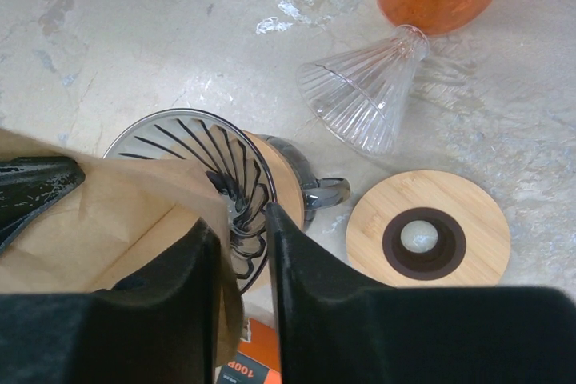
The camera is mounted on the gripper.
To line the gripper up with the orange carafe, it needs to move 14.2 centimetres right.
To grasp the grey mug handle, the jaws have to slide right.
